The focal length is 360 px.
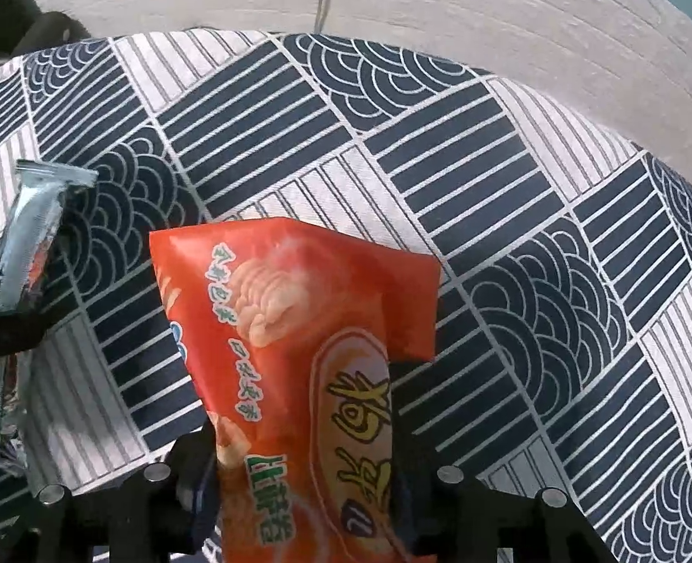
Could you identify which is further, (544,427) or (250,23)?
(250,23)

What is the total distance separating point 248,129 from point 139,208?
6.1cm

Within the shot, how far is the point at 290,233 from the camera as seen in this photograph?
0.10m

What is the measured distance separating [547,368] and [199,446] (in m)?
0.14

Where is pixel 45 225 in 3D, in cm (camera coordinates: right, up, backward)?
(-12.9, 2.8, -11.7)

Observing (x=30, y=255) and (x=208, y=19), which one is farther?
(x=208, y=19)

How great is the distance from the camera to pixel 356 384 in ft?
0.27

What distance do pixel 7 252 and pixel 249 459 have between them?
0.14 m

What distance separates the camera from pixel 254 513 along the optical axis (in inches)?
2.91

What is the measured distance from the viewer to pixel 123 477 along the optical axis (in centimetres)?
11.3

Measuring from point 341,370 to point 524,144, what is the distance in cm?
14.0

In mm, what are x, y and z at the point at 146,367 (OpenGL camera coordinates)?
(-80, -34, -127)

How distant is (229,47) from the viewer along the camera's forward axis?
153mm

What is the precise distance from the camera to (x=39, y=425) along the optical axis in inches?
4.44

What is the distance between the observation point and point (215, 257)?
0.320 ft

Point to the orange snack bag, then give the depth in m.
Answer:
(308, 405), 0.083 m

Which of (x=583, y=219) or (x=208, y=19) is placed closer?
(x=583, y=219)

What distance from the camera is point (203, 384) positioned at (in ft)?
0.28
